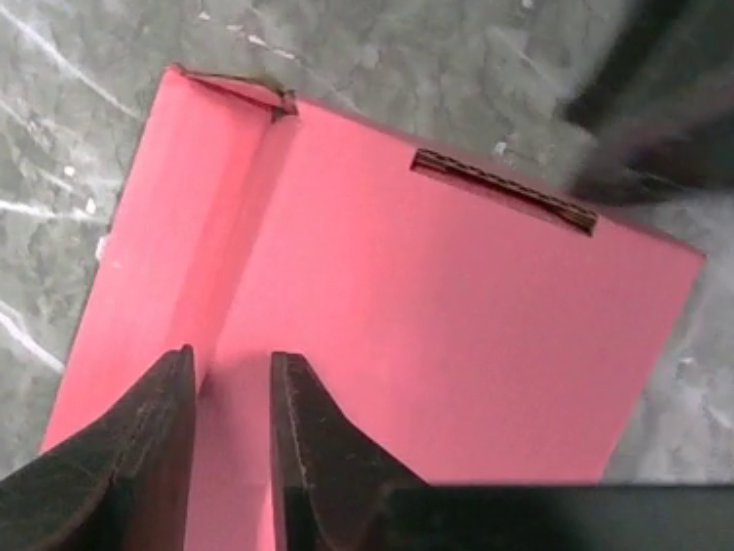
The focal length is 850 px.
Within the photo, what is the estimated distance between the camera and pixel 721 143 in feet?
0.441

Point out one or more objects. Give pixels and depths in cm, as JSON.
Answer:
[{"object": "paper box", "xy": [440, 292], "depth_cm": 14.9}]

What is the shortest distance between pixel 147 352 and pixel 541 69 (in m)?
0.098

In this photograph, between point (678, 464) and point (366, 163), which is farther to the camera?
point (678, 464)

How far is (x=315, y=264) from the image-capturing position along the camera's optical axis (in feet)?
0.488

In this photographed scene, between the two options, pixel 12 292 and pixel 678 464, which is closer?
pixel 12 292

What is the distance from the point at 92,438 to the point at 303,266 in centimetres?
5.9

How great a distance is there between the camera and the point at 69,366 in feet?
0.562

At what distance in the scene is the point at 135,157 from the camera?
16.4cm

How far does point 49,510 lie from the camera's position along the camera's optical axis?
0.075 m

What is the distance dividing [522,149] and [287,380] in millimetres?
79

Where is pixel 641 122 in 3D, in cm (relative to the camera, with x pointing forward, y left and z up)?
(13.6, -4.2, 2.4)

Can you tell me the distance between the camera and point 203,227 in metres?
0.168

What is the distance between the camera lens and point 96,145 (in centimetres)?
16.3

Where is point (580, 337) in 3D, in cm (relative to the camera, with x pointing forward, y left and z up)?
(15.0, -3.6, -1.0)

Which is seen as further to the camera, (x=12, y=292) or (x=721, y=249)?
(x=721, y=249)

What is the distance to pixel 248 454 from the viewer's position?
15.5cm

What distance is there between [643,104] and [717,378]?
0.276 feet
